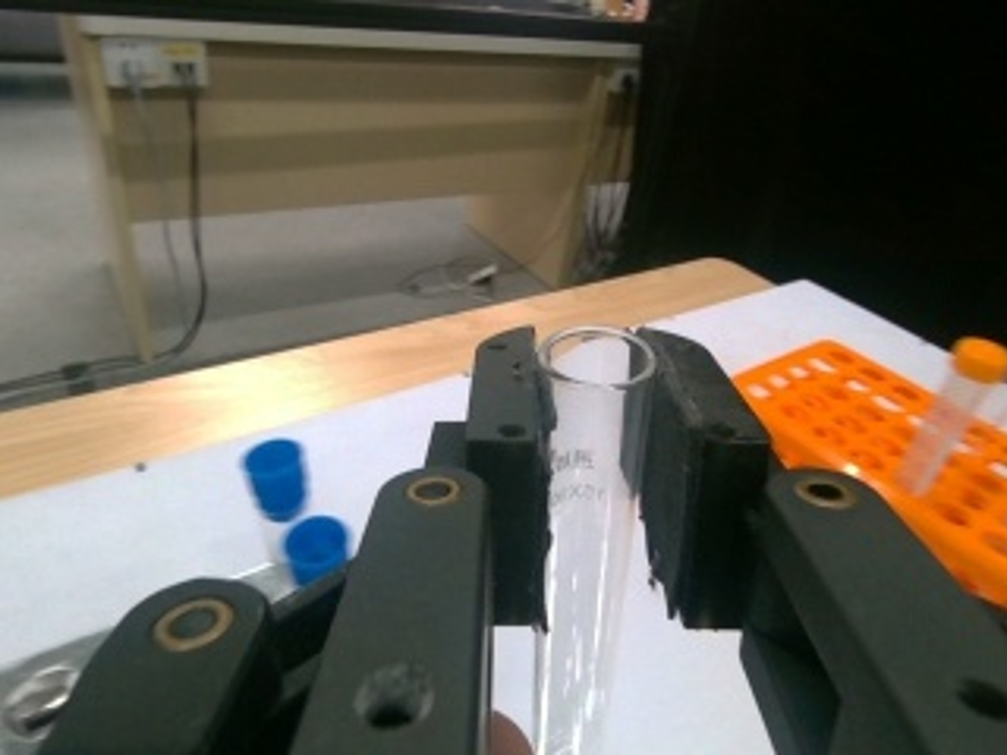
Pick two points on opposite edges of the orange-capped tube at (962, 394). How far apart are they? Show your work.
True span ≈ 8.2 cm
Opposite edges: (913, 493), (989, 341)
Apparent span = √((989 − 913)² + (493 − 341)²) = 170 px
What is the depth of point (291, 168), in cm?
151.3
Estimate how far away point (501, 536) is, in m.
0.082
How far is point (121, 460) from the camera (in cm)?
37.8
